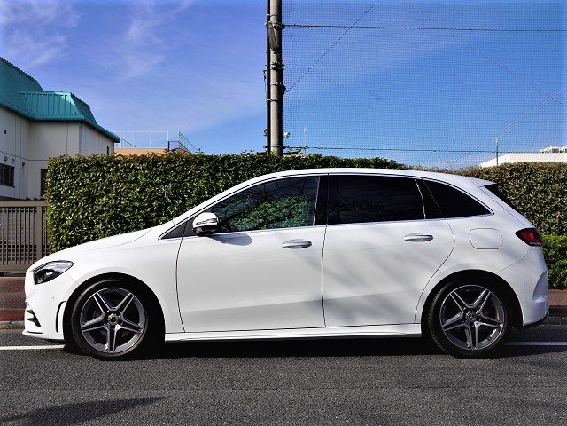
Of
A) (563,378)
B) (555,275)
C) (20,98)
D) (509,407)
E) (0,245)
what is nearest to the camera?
(509,407)

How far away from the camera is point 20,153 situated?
30.8 m

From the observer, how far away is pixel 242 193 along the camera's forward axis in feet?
16.3

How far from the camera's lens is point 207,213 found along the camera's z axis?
15.5ft

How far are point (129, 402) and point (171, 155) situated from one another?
20.1 ft

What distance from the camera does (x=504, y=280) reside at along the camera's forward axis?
475 centimetres

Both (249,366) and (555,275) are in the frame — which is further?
(555,275)

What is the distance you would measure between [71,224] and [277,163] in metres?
3.70

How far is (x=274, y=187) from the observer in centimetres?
504

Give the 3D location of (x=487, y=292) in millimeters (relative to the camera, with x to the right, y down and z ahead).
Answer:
(1787, 694, 4762)

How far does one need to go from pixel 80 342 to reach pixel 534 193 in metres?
8.11

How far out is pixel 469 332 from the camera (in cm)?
475

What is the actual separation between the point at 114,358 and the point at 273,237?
1719 millimetres

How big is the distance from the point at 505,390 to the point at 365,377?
101cm

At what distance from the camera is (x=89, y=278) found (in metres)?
4.68

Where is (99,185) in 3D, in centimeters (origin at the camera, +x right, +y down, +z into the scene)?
(-314, -48, 930)

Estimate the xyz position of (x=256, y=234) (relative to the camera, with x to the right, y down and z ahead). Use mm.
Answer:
(-236, 189, 4746)

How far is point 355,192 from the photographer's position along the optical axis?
498 centimetres

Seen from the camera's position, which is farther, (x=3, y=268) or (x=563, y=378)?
(x=3, y=268)

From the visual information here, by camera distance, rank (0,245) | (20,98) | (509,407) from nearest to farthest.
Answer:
(509,407) → (0,245) → (20,98)

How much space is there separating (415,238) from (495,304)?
0.92 metres

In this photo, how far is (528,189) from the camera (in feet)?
31.9

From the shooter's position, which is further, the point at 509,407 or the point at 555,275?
the point at 555,275
